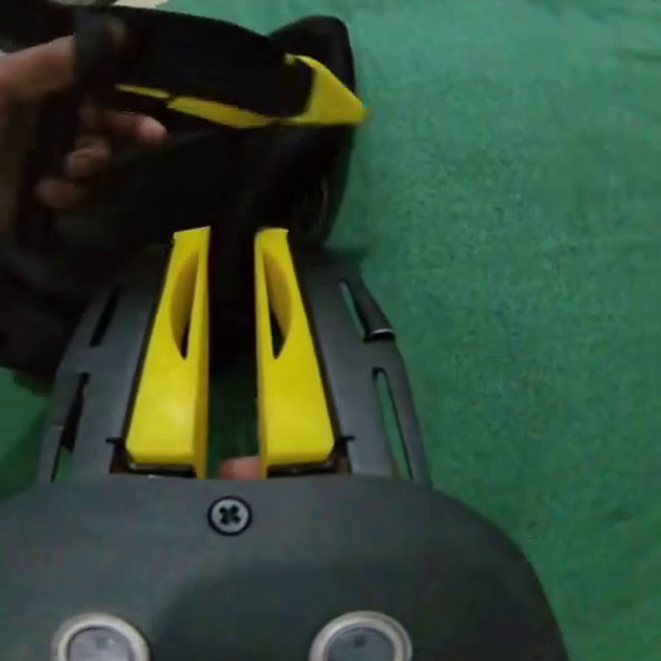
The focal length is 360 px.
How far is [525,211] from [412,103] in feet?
0.368

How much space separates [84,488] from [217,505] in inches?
0.84

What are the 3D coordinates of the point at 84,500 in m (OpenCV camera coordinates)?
(-0.036, 0.029, 0.046)

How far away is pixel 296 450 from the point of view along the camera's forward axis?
0.068 m

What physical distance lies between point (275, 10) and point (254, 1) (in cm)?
5.1

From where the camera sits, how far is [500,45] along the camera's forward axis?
0.216m

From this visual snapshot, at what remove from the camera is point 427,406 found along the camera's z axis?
18.9 cm

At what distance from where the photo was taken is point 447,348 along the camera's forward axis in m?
0.193

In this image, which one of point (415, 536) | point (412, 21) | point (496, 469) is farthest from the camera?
point (412, 21)

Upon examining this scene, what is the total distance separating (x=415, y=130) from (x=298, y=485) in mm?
238

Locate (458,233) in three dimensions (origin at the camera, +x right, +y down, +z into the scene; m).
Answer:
(0.076, -0.052, 0.202)

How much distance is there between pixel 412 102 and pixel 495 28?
4.50 inches

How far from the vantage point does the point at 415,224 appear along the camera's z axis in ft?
0.688

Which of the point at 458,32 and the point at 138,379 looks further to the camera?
the point at 458,32

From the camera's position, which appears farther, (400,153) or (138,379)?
(400,153)

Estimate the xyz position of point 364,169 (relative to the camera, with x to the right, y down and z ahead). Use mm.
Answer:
(26, -104, 225)

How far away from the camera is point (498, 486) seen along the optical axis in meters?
0.172

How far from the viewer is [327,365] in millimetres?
81

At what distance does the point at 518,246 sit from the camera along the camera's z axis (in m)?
0.192

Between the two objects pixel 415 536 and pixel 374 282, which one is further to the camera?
pixel 374 282

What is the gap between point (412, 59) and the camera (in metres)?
0.233

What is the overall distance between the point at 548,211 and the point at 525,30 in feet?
0.568

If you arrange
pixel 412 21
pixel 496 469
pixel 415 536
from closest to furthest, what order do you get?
pixel 415 536, pixel 496 469, pixel 412 21
